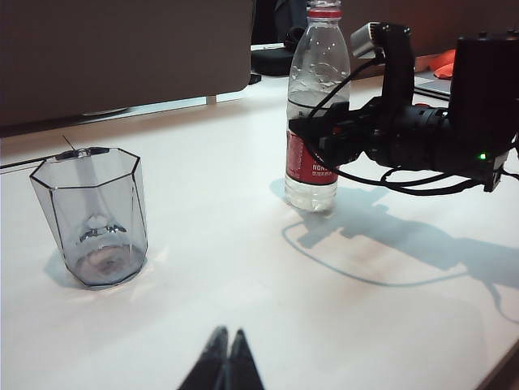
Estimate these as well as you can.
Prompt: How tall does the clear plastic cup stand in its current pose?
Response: 10.3 centimeters

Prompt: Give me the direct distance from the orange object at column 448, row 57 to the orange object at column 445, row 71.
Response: 10.8 centimeters

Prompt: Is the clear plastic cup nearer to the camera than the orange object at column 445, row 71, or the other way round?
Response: the clear plastic cup

